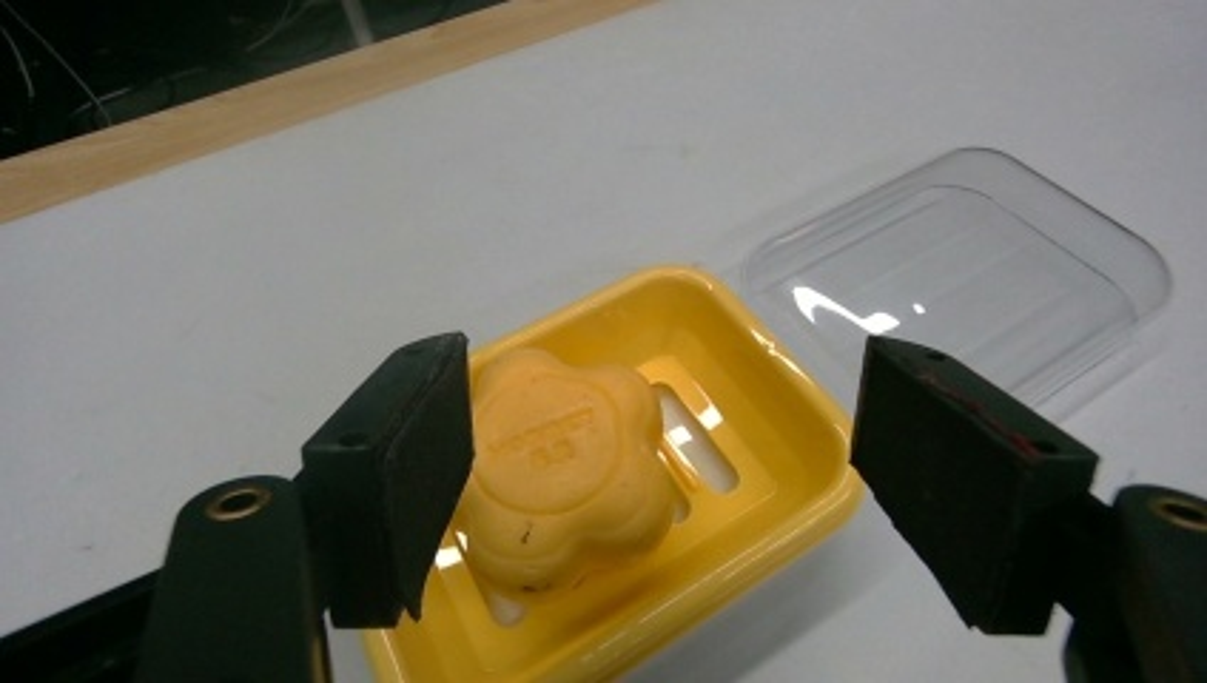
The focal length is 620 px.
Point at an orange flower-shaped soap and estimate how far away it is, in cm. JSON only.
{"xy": [567, 499], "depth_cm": 14.2}
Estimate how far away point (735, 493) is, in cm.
17.9
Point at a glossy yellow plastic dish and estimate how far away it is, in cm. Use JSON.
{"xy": [667, 325], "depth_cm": 20.2}
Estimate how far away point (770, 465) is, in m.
0.181
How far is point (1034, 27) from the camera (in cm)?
33.4
